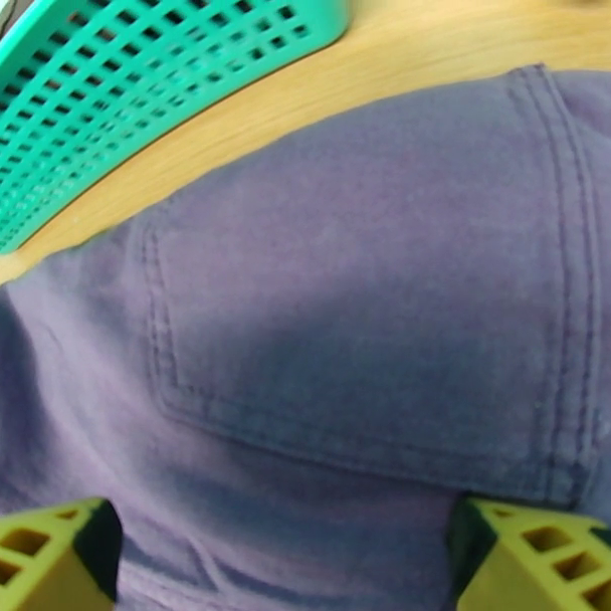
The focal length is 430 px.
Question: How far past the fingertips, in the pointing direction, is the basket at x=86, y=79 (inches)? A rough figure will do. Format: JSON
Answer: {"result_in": 4}

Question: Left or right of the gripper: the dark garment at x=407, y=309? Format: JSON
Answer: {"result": "right"}

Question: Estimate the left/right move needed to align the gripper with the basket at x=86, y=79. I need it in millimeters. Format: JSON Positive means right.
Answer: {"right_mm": -79}

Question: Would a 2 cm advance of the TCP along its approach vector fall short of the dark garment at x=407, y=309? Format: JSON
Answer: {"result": true}

